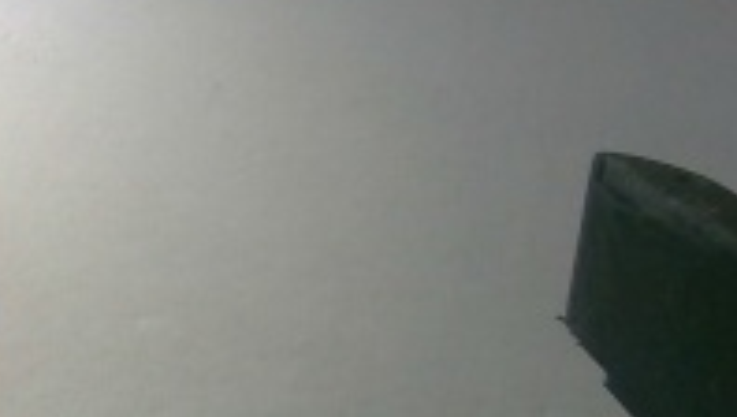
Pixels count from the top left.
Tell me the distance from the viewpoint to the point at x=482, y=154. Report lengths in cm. 17.6 centimetres, roughly.
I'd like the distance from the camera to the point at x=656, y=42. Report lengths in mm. Somewhere near 197 millimetres.
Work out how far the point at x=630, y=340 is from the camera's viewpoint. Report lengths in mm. The point at x=630, y=340 sits about 95 millimetres away.
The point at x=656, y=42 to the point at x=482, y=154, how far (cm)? Estimated: 5.2 centimetres.
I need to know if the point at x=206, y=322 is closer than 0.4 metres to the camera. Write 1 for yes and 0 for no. 1
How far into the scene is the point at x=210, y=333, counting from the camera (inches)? Maybe 5.8 inches.
